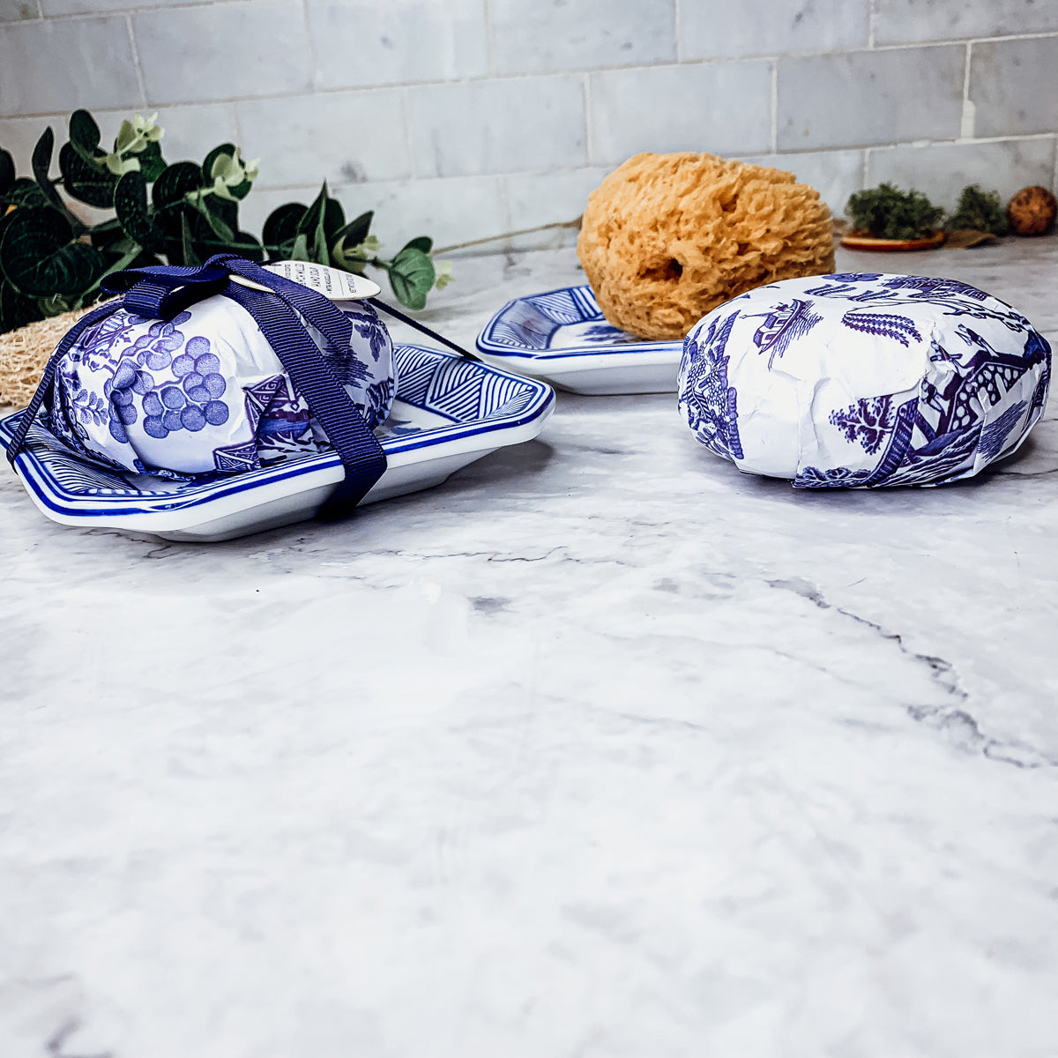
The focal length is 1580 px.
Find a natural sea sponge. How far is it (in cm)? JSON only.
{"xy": [695, 238], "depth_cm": 56.0}
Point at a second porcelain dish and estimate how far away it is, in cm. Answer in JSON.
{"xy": [577, 345], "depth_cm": 61.9}
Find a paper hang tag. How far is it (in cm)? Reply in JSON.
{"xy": [318, 280], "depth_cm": 48.0}
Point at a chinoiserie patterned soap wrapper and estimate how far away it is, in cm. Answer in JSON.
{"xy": [863, 381], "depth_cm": 44.3}
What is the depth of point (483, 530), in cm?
46.2
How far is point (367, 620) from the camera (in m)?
0.41
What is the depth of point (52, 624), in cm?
42.3
